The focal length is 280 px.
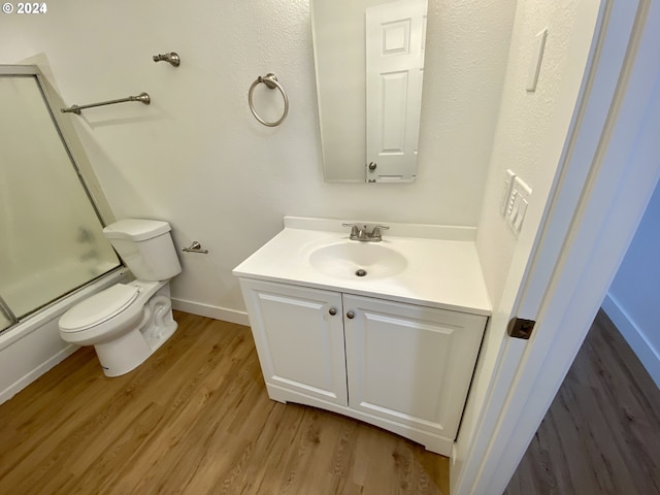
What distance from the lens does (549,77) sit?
0.55 metres

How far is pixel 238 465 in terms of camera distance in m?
1.18

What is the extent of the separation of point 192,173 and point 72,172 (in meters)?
1.11

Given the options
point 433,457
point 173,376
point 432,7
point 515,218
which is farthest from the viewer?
point 173,376

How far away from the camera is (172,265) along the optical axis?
1845 mm

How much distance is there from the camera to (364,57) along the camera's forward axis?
105cm

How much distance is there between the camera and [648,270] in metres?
1.49

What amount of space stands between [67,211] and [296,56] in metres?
2.12

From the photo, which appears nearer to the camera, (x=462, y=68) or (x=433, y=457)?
(x=462, y=68)

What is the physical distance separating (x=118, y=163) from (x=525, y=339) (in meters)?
2.17

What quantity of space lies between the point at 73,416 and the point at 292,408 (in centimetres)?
114

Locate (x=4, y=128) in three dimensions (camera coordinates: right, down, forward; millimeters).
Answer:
(-2083, -763, 1772)

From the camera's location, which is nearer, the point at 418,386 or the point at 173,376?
the point at 418,386

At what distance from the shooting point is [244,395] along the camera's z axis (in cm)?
148

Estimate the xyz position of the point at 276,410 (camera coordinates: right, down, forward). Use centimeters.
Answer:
(-27, 82, 139)

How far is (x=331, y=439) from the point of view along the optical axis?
49.3 inches

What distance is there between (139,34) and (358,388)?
1898mm

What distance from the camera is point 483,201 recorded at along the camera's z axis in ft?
3.70

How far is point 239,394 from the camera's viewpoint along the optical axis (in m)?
1.48

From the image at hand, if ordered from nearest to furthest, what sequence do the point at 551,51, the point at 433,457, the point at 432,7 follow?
the point at 551,51 < the point at 432,7 < the point at 433,457

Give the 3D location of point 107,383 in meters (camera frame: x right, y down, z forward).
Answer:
(-1.29, 0.79, 1.61)

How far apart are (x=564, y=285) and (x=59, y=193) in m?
2.87
